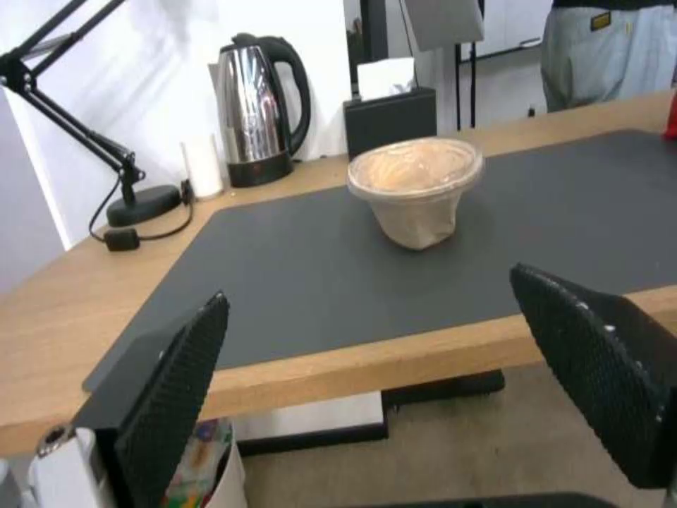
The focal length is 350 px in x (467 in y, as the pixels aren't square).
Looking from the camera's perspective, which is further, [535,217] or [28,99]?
[28,99]

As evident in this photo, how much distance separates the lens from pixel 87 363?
313mm

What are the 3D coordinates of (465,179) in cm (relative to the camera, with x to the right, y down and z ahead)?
(11.6, -5.5, 31.1)

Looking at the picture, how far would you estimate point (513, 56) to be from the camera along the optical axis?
263.8cm

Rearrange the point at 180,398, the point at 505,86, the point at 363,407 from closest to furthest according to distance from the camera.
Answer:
the point at 180,398, the point at 363,407, the point at 505,86

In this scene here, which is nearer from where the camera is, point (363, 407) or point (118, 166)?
point (118, 166)

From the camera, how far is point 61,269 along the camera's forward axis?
54.2 centimetres

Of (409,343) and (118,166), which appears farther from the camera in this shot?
(118,166)

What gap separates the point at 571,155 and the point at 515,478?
0.856 m

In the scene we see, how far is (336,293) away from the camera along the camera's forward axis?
1.112 feet

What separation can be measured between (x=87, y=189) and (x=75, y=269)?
1.706 feet

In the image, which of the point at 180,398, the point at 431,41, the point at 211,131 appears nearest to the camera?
the point at 180,398

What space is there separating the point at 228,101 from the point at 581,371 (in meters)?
0.747

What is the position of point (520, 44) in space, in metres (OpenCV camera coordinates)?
(1.375, -1.227, 2.570)

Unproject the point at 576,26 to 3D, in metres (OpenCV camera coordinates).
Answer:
(0.768, -0.566, 1.093)

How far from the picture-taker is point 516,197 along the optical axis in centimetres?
46.5

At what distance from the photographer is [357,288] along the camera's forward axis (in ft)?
1.109

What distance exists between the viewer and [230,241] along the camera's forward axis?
1.643 ft

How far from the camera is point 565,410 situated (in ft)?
4.129

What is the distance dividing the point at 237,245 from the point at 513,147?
0.546 m

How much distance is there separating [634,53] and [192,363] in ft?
4.666

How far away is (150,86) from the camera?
2.787ft

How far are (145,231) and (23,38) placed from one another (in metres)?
0.570
